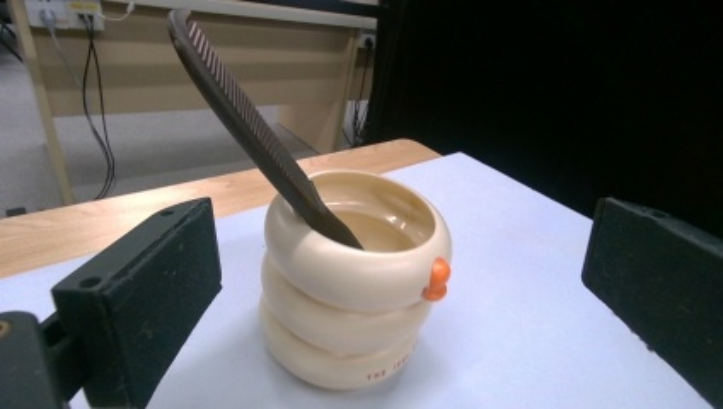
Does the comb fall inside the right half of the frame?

no

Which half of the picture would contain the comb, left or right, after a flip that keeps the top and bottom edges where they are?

right

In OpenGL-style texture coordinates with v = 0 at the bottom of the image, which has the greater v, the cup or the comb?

the comb

